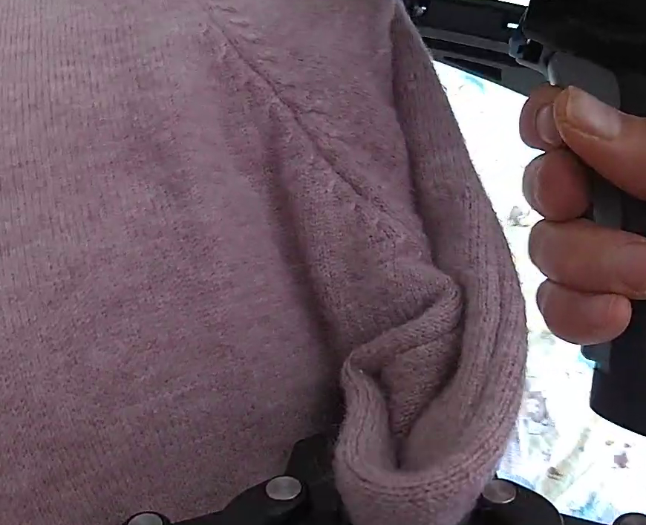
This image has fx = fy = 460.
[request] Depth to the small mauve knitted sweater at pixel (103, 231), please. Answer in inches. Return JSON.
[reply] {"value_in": 4.6}
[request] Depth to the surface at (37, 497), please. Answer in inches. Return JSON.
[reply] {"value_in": 3.3}
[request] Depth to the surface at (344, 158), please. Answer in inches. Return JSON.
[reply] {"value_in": 4.9}
